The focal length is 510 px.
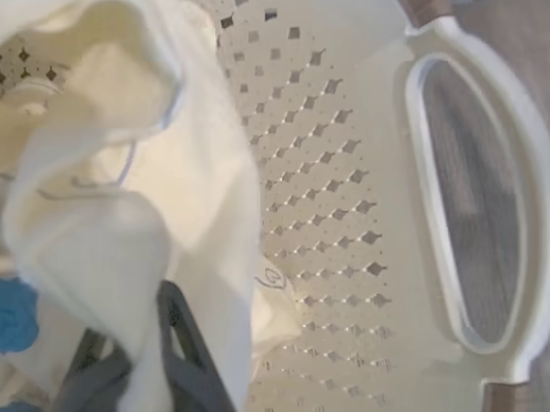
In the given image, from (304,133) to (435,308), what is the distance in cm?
7.8

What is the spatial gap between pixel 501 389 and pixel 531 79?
0.35 m

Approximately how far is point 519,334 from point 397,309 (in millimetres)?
38

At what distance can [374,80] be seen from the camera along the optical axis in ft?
0.58

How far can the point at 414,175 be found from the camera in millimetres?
170

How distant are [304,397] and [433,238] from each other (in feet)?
0.26

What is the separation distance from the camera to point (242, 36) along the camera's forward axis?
0.20 metres

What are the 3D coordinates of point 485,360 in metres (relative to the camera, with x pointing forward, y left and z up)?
(0.152, -0.056, -0.042)

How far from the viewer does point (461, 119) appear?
39.9 centimetres

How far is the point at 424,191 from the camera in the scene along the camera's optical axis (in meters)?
0.17

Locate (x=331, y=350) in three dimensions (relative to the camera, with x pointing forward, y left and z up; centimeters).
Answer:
(19.5, -2.0, -5.3)

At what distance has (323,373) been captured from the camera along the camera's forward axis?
195 mm

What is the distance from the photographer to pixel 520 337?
0.14 metres

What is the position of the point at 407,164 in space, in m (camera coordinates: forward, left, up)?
(0.171, -0.039, 0.013)

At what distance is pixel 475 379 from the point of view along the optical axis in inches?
6.11

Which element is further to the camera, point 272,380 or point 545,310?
point 272,380

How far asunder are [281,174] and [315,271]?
4.1 centimetres

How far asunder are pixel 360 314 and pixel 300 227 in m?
0.04

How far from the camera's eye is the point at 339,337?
19.3 cm
